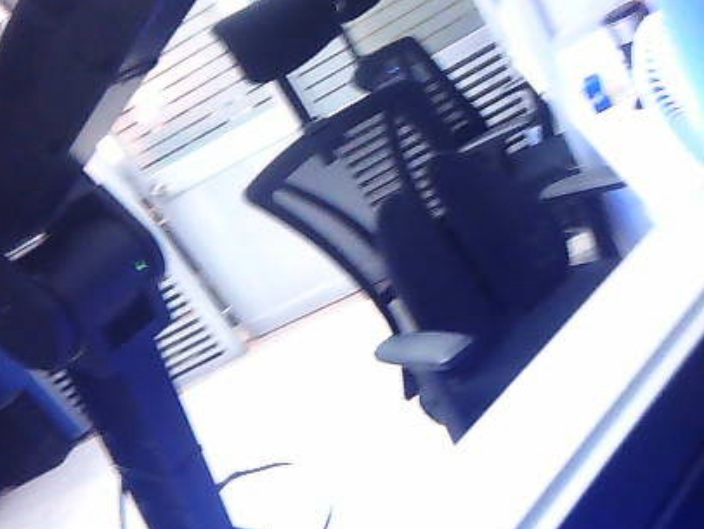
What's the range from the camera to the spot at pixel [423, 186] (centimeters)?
Roughly 152.8 cm.
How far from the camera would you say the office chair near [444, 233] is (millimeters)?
It's about 1516 mm away.
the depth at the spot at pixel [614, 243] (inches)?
Estimated at 61.3 in.
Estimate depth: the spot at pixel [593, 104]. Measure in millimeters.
1431 mm.
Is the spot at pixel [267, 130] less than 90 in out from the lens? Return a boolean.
False
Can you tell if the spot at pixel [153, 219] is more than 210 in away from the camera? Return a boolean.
False
